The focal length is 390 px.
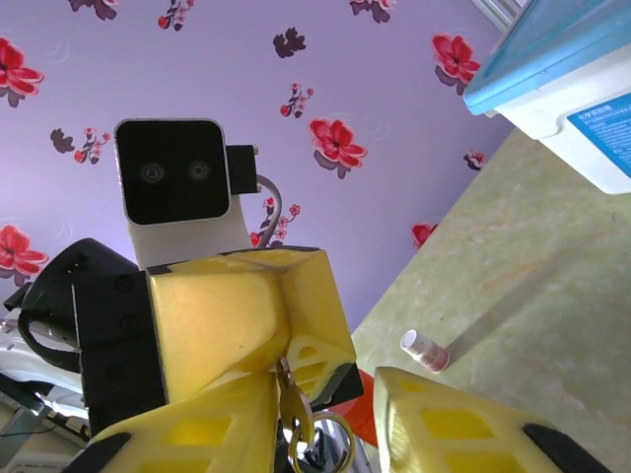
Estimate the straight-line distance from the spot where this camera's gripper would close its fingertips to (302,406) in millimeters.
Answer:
9

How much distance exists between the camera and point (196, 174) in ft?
0.522

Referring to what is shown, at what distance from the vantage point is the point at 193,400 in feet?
0.246

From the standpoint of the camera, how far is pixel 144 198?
15.1 centimetres

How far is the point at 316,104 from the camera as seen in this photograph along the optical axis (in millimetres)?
693

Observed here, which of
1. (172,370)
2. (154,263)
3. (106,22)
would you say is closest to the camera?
(172,370)

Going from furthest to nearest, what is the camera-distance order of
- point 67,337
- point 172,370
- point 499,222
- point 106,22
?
point 106,22 → point 499,222 → point 67,337 → point 172,370

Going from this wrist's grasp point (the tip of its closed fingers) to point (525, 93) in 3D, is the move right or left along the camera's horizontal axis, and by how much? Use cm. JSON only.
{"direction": "right", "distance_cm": 16.2}

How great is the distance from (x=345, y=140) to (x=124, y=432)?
68.2 cm

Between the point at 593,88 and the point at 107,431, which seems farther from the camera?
the point at 593,88

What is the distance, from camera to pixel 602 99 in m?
0.288

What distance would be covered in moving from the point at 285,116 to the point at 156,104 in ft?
0.726

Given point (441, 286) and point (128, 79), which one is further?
point (128, 79)

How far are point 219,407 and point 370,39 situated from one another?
74.0 cm

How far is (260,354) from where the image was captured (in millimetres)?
80

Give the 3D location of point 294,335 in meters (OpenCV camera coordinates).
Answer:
(-0.005, 0.020, 0.079)

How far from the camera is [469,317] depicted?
0.449 metres

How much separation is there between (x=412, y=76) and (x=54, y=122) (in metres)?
0.627

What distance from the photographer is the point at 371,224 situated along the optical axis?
73.3 cm

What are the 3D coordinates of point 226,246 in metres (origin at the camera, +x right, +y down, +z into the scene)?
(-0.040, 0.004, 0.166)

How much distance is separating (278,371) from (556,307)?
35.6cm

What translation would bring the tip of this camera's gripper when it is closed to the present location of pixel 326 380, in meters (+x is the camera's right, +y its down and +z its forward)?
(0.001, 0.004, 0.014)

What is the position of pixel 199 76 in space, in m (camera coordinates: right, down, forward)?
(-0.204, -0.277, 0.658)

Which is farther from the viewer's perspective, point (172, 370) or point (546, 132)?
point (546, 132)

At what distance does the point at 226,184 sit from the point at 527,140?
58.4 cm

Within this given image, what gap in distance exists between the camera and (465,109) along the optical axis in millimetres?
733

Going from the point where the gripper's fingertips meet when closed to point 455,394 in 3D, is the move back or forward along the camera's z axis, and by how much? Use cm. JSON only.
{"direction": "back", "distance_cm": 1.8}
